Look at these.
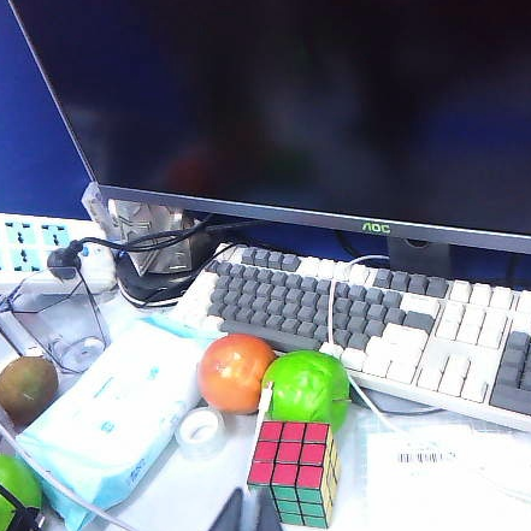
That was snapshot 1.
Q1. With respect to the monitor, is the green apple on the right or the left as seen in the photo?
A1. Left

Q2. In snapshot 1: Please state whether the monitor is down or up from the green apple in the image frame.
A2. Up

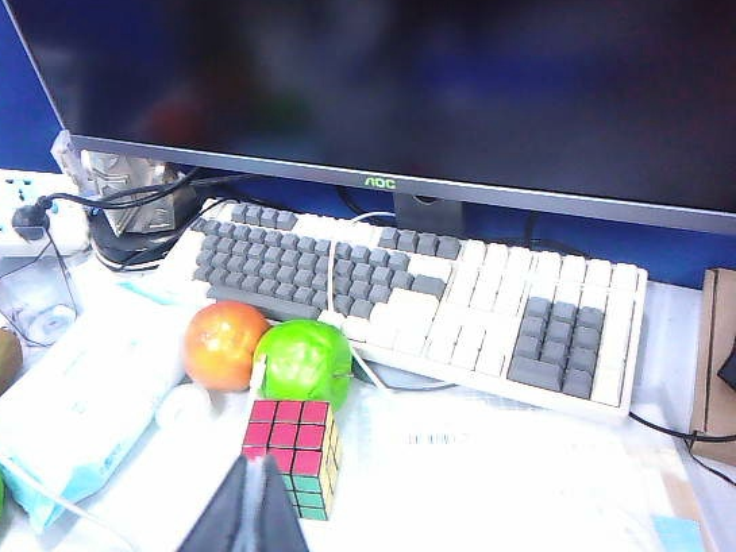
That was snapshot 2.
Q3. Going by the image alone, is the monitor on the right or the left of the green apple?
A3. Right

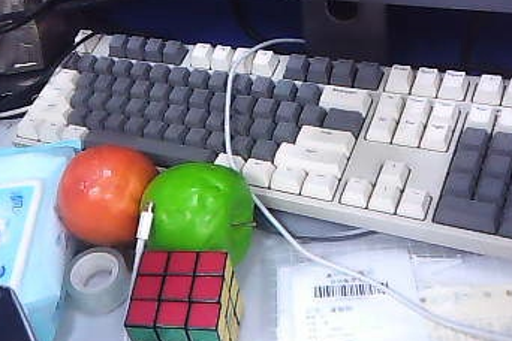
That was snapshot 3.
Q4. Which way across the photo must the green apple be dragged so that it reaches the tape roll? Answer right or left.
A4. Left

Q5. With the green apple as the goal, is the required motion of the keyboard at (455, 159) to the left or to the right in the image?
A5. Left

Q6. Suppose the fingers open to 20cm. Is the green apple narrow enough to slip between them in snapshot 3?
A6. Yep

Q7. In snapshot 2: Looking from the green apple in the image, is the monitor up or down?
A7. Up

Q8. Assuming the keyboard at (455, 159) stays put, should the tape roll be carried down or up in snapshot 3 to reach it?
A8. Up

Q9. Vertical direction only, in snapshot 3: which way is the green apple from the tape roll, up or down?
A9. Up

